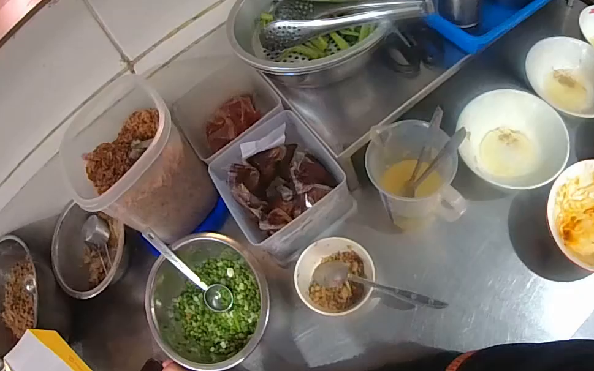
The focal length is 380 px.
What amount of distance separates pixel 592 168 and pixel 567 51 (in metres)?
0.219

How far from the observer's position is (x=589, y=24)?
1.590ft

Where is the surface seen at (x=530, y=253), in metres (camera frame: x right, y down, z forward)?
(0.293, 0.099, 0.416)

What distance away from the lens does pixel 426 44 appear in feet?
1.499

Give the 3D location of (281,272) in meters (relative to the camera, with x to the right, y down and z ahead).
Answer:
(-0.024, 0.118, 0.508)

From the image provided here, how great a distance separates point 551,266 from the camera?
0.397 metres

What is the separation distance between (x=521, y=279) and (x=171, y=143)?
0.464 metres

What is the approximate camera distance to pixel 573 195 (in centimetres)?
40.2

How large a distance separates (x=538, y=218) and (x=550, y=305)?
123mm

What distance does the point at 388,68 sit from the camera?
484 mm

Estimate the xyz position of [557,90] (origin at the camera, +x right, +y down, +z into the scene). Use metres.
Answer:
(0.404, -0.141, 0.476)

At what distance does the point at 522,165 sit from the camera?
0.446m

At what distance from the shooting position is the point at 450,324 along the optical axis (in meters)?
0.412

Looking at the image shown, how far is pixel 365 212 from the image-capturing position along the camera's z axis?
511 millimetres

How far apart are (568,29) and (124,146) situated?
883 millimetres

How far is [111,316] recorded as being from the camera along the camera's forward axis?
560 mm
